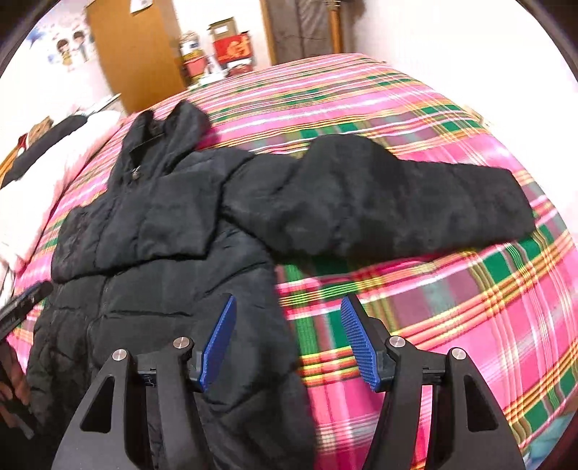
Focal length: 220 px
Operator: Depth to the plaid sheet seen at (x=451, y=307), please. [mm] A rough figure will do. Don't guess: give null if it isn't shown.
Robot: 169 mm
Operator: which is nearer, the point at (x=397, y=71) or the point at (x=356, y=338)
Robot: the point at (x=356, y=338)
